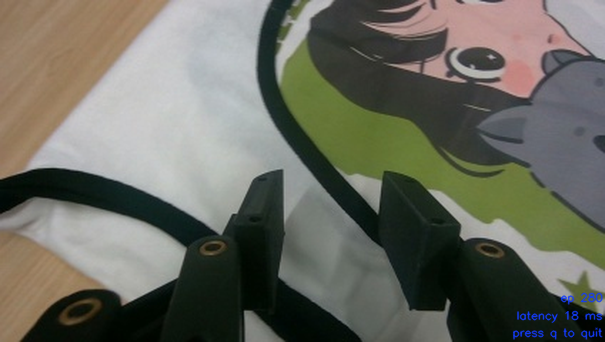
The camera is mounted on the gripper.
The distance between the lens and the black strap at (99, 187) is five inches.
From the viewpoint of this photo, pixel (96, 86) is six inches away.
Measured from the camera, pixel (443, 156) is five inches away.
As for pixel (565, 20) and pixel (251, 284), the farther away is pixel (565, 20).
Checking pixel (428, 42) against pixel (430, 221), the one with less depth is pixel (430, 221).
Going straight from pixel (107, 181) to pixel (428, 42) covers six inches.
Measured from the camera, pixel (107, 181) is five inches away.
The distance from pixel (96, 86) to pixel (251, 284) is six inches.
